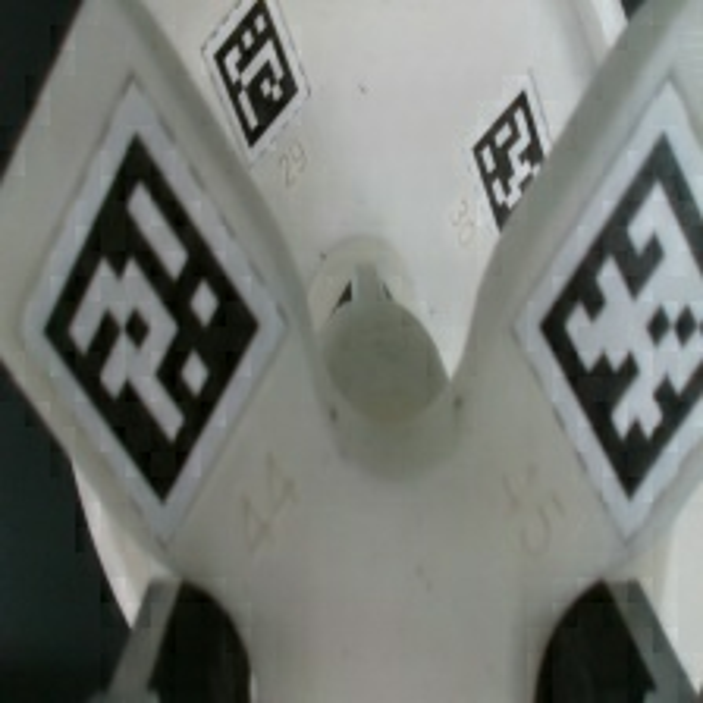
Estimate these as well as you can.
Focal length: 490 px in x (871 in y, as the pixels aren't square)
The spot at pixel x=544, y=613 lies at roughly 7.2 centimetres from the camera.
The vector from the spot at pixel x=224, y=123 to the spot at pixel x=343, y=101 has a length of 4.0 centimetres.
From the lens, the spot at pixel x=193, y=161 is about 6.0 centimetres away.
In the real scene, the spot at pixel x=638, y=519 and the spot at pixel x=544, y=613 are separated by 1.5 centimetres, point to point.
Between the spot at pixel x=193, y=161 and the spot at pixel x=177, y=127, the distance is 0.3 centimetres.
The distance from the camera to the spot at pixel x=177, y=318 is 6.3 centimetres.
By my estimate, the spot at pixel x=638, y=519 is 6.8 centimetres from the camera.
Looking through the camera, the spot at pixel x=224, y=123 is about 16.4 centimetres away.
